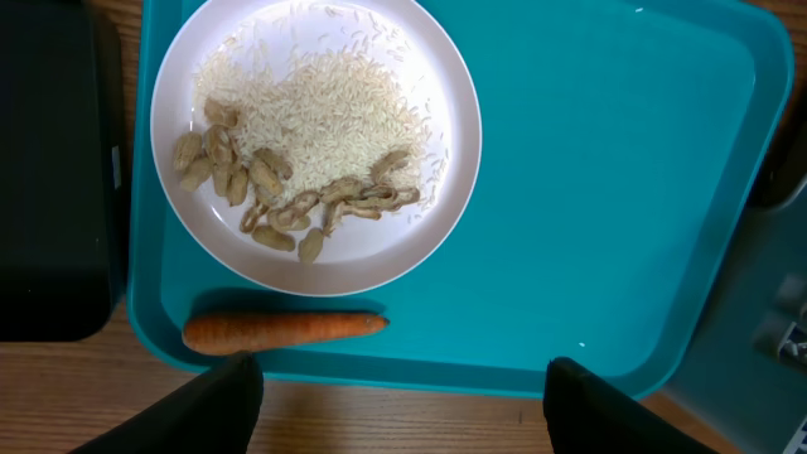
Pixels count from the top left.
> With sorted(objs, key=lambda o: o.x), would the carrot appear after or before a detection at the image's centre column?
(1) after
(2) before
2
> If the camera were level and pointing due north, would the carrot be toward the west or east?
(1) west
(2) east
1
